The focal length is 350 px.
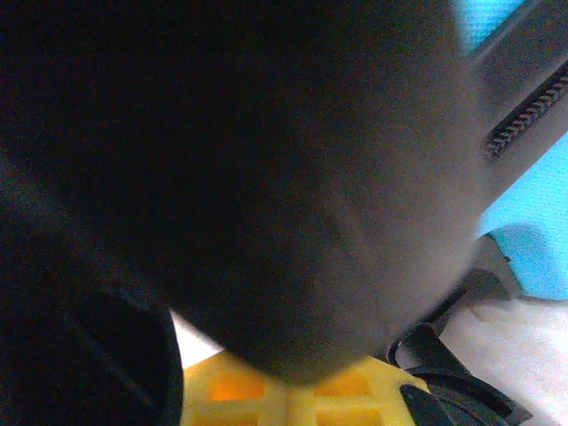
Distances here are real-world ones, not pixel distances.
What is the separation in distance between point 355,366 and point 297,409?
0.060 ft

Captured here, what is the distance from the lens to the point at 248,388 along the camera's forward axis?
7.1cm

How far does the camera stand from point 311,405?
5.9cm

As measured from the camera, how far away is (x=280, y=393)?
0.206 feet

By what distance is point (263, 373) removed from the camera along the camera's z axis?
0.066 metres

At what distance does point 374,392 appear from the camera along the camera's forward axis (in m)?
0.063

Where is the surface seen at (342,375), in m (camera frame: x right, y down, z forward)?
(0.012, 0.032, 0.071)

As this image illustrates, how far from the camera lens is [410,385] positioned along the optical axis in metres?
0.064

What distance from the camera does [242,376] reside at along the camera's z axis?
2.82 inches

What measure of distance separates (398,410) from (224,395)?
34mm

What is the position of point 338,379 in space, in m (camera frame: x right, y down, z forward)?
(0.011, 0.033, 0.071)

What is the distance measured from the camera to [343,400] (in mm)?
60

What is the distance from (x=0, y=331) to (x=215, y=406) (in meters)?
0.034

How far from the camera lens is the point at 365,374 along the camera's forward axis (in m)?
0.069

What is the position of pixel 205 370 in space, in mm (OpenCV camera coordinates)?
(-16, 31, 70)
